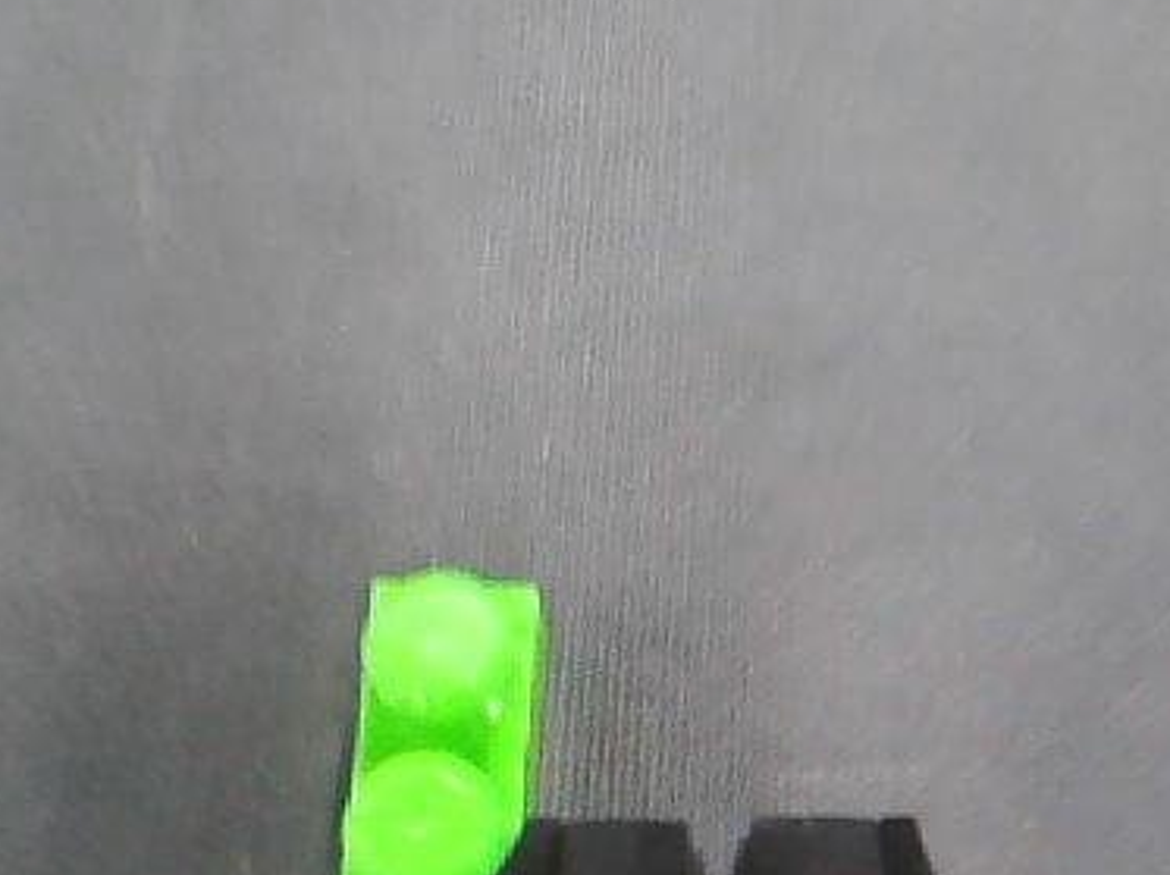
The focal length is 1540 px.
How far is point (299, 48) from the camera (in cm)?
37.1
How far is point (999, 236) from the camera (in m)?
0.36
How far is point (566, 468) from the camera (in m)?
0.34
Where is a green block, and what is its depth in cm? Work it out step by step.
Position in the image: (446, 754)
Edges: (354, 745), (535, 764)
Size in pixels = √((535 - 354)² + (764 - 745)²) = 182 px
Actual size ≈ 3.3 cm
Depth = focal length × actual size / size in pixels = 1540 × 3.3 / 182 = 27.9 cm
